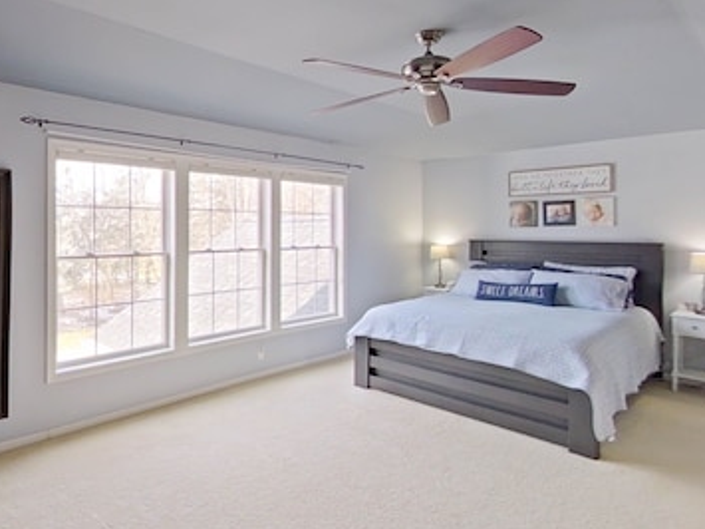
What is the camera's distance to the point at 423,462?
336 centimetres

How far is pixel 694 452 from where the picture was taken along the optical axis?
3.54m

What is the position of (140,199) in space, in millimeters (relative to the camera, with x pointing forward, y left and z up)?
(4138, 1767, 546)

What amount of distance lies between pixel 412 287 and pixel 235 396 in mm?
3100

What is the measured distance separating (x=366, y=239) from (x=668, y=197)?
3.10 m

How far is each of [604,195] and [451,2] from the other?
143 inches

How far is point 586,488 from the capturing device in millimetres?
3069

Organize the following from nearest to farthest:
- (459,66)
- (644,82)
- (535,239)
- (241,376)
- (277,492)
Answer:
(459,66), (277,492), (644,82), (241,376), (535,239)

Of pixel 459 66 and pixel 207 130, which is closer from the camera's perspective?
pixel 459 66

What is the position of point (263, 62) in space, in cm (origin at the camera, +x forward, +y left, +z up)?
(333, 61, 136)

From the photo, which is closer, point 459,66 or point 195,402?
point 459,66

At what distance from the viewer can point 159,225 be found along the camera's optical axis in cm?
429

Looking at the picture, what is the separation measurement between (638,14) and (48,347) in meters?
4.23

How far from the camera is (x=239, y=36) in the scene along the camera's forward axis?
2.89 meters

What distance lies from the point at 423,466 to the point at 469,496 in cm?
40

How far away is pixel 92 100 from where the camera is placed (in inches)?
145

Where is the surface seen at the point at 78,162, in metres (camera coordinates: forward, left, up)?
(3.72, 2.06, 0.78)

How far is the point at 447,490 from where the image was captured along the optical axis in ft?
9.91

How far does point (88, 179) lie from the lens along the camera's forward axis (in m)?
3.80

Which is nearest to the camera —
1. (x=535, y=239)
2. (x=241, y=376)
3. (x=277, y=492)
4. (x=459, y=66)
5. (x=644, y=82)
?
(x=459, y=66)

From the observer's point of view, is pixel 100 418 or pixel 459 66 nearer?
pixel 459 66

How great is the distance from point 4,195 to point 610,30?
12.8 ft

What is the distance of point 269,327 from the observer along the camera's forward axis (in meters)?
5.09
